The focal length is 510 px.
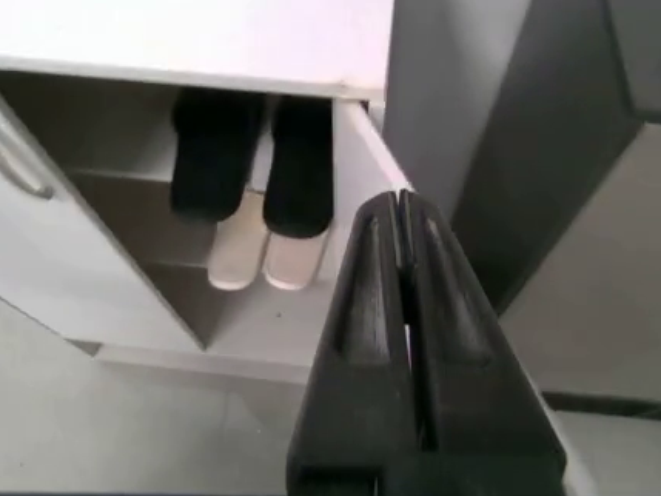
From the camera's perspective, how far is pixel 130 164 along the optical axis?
62.0 centimetres

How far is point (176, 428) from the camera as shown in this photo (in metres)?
1.085

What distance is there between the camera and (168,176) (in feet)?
2.011

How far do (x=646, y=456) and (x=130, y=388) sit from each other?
1.117m

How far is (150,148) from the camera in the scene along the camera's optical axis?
63.0 cm

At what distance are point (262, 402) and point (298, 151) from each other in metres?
0.676

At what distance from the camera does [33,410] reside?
43.75 inches

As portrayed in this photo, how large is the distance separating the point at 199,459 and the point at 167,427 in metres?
0.097

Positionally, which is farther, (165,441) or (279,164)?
(165,441)

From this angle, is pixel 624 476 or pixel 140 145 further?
pixel 624 476

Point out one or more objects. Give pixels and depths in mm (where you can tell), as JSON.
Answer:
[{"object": "open door", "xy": [373, 153]}, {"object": "black slippers", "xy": [299, 176], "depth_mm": 584}]

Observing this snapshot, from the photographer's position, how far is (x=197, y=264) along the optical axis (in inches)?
32.00

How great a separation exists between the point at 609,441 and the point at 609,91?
0.949 m

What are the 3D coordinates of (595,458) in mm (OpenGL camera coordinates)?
(564, -448, -1042)

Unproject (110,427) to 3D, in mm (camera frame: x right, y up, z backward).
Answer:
(-460, -376, -1092)

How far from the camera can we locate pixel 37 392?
1127mm

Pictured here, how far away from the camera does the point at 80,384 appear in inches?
44.49

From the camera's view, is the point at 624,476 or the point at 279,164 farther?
the point at 624,476
